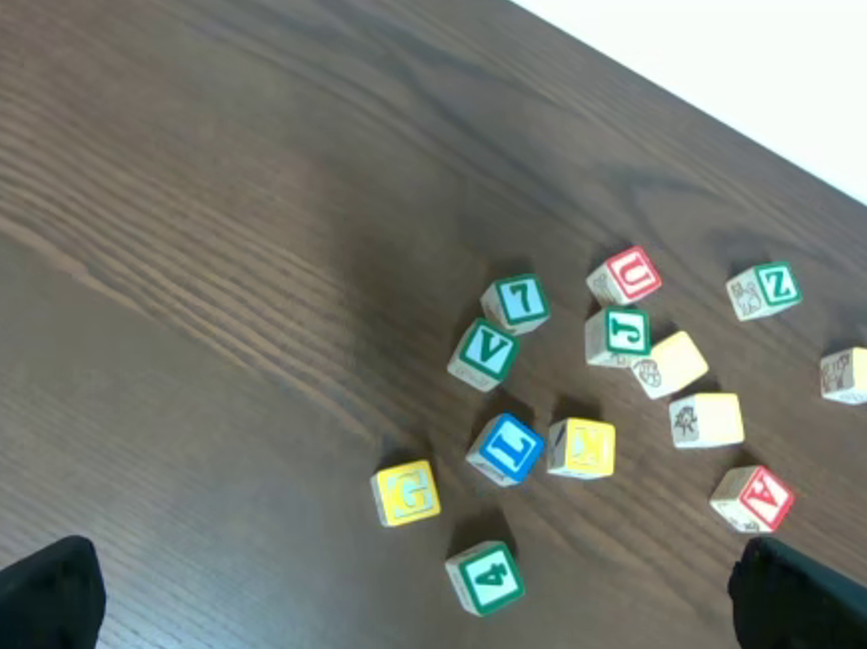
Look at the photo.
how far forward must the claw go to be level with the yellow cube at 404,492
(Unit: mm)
approx. 212 millimeters
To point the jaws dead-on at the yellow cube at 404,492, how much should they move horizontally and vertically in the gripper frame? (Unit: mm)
left by 4 millimeters, down by 155 millimeters
